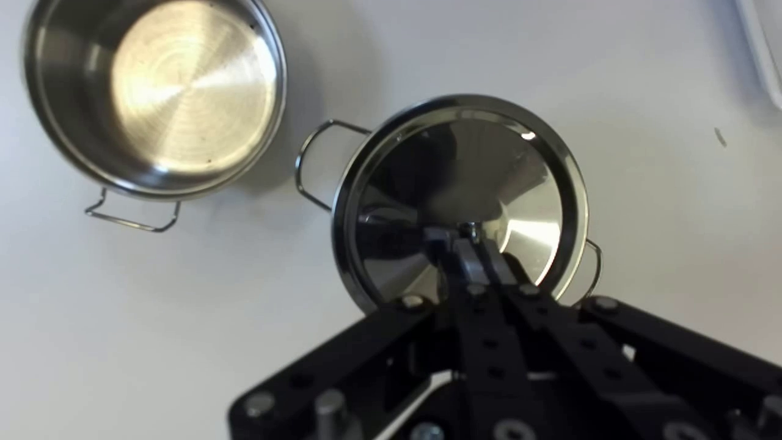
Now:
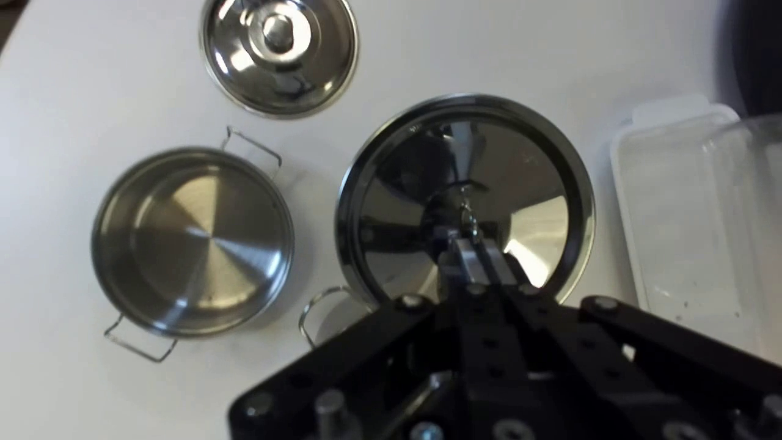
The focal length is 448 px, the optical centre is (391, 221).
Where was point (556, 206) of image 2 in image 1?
moved
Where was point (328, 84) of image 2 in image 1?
out of view
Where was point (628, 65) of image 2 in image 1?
out of view
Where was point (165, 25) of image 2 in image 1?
out of view
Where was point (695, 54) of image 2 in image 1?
out of view
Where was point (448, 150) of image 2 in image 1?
moved
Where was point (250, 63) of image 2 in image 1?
out of view
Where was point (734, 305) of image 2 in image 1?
out of view
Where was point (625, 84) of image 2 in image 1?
out of view
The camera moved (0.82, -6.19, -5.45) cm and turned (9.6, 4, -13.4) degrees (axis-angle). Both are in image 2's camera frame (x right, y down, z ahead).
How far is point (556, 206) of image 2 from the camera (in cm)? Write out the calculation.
Same point in image 1: it moved, so can't triangulate
Estimated depth ~ 18.1 cm
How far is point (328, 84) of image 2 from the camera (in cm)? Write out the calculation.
Same point in image 1: out of view, so can't triangulate
Estimated depth ~ 27.8 cm
